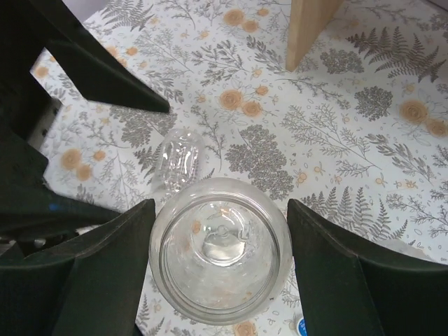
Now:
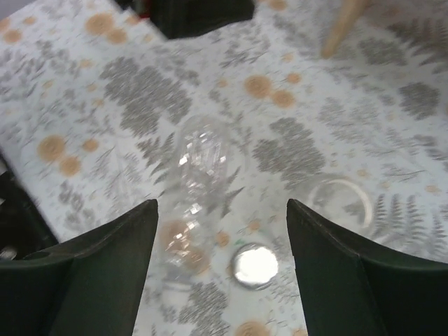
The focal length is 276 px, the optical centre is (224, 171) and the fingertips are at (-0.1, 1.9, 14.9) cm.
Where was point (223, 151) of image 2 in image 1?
[200, 156]
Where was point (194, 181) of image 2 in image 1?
[176, 181]
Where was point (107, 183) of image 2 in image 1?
[111, 184]
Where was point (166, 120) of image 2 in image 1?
[157, 132]
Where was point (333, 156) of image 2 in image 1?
[293, 156]
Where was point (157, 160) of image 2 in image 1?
[150, 165]
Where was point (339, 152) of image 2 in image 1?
[298, 153]
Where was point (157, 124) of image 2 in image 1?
[150, 136]
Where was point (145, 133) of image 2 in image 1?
[141, 144]
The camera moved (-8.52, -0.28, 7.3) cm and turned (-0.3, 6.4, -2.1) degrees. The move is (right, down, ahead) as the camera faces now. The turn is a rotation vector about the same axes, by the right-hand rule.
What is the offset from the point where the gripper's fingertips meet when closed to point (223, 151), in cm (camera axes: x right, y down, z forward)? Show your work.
Match in image 1: (200, 156)
Lens distortion: small
Without the rotation = (200, 156) rotated by (0.3, -6.4, 2.1) degrees = (169, 153)
Shift in x = 169 - 223 = -54 px
Pixels from centre = 169 - 224 = -55 px
Depth = (focal length × move right - pixels from centre × move ahead) / shift = (276 × (-8.52) - (-55) × 7.3) / (-54) = (-2351.52 - (-401.5)) / (-54) = -1950.02 / (-54) = 36.1 cm
Right of the camera = (x - centre x) × depth / focal length = (223 - 224) × 36.1 / 276 = -0.1 cm
Down from the camera = (y - centre y) × depth / focal length = (151 - 171) × 36.1 / 276 = -2.6 cm
From the fingertips = (right, down, depth) - fingertips = (-0.1, -2.6, 36.1) - (-0.1, 1.9, 14.9) = (0.0, -4.5, 21.2) cm
Between the fingers? no
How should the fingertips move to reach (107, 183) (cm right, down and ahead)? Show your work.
Match in image 1: (111, 184)
Lens distortion: small
Without the rotation = (111, 184) rotated by (0.3, -6.4, 2.1) degrees = (73, 178)
Shift in x = 73 - 107 = -34 px
Pixels from centre = 73 - 224 = -151 px
Depth = (focal length × move right - pixels from centre × move ahead) / shift = (276 × (-8.52) - (-151) × 7.3) / (-34) = (-2351.52 - (-1102.3)) / (-34) = -1249.22 / (-34) = 36.7 cm
Right of the camera = (x - centre x) × depth / focal length = (107 - 224) × 36.7 / 276 = -15.6 cm
Down from the camera = (y - centre y) × depth / focal length = (183 - 171) × 36.7 / 276 = 1.6 cm
From the fingertips = (right, down, depth) - fingertips = (-15.6, 1.6, 36.7) - (-0.1, 1.9, 14.9) = (-15.5, -0.3, 21.8) cm
Between the fingers? no
